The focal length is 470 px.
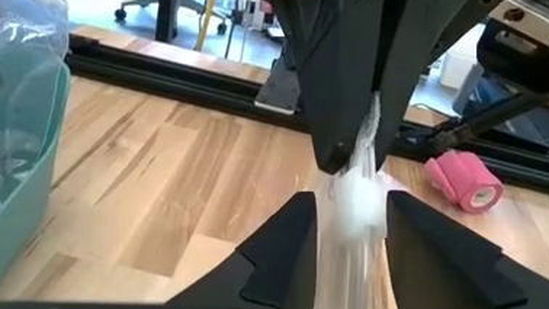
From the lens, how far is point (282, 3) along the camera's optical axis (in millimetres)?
150

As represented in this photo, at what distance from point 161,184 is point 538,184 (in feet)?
1.517

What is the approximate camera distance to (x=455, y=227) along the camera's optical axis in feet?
0.272

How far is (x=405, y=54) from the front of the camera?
11.4 centimetres

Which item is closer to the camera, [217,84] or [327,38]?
[327,38]

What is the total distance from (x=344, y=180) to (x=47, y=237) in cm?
32.9

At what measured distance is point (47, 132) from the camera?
0.322 metres

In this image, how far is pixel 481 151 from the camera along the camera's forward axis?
24.34 inches

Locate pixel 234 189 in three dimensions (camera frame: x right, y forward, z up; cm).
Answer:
(-3.9, 46.7, -3.4)

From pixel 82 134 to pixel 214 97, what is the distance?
0.550ft

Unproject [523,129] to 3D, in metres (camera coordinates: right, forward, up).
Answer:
(0.369, 0.678, 0.037)

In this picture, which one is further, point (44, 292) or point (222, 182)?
point (222, 182)

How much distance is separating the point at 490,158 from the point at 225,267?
23.94 inches

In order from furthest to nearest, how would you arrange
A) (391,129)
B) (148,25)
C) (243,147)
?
(148,25), (243,147), (391,129)

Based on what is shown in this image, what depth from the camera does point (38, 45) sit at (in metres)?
0.288

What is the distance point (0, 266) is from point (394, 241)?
0.304m

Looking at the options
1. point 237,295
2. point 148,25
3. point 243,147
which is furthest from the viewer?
point 148,25

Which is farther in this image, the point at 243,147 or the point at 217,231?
the point at 243,147

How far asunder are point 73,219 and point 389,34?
1.131 ft

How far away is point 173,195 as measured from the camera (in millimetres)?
442

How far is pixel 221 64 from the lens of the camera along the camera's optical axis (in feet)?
2.317

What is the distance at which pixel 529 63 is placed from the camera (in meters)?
0.183

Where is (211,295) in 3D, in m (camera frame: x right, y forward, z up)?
(-0.008, 0.062, -0.018)
